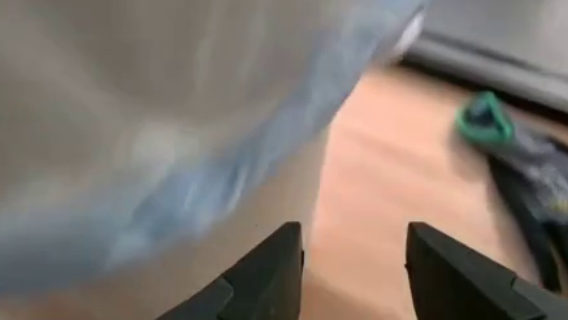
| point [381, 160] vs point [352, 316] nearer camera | point [352, 316] |
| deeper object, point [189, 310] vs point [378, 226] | point [378, 226] |
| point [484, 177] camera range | 36.7 cm |
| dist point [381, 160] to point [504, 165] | 11.2 cm |
